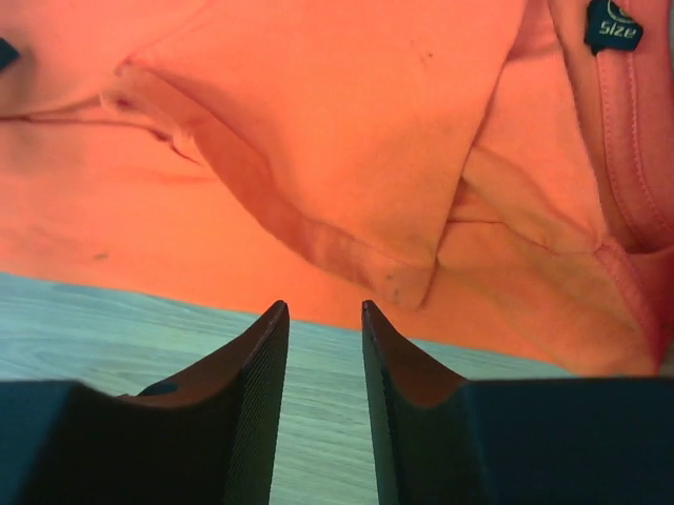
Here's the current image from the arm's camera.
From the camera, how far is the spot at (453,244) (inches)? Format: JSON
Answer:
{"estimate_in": 7.1}
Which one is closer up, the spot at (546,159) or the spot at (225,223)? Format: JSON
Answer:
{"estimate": "spot at (546,159)"}
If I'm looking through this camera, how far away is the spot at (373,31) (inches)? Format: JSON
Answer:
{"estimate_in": 6.7}
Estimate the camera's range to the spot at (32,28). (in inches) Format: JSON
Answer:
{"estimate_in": 10.0}
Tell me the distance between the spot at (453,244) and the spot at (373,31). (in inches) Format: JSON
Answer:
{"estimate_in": 3.8}
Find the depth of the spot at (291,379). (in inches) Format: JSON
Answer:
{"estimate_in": 9.8}
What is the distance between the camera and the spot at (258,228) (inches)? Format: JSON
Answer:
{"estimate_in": 8.8}
